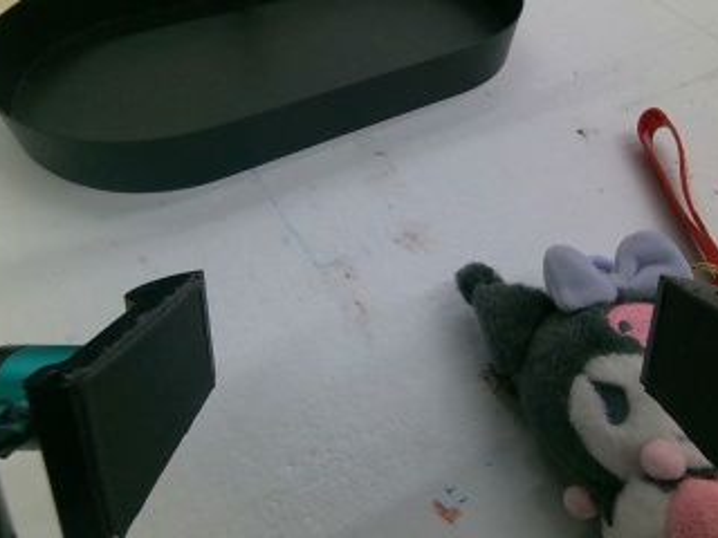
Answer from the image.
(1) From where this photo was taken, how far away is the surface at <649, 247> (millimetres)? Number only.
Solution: 157
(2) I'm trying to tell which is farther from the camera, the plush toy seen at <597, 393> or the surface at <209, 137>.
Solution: surface at <209, 137>
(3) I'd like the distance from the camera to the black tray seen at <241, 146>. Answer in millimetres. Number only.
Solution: 223
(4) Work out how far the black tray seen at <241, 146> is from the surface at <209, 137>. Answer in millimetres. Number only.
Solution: 16
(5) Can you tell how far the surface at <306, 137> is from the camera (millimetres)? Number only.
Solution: 239
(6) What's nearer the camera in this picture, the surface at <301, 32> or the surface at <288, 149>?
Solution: surface at <288, 149>
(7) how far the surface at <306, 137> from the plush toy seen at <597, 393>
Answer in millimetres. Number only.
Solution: 173
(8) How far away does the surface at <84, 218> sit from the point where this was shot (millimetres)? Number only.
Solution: 215
